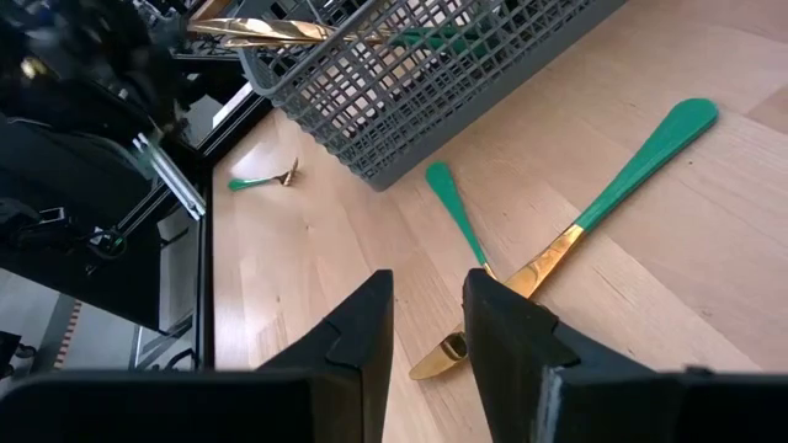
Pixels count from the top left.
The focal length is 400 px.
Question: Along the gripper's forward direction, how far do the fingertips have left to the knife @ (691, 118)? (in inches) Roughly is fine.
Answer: 5 in from the fingertips.

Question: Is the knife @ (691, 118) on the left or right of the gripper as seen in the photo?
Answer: The answer is right.

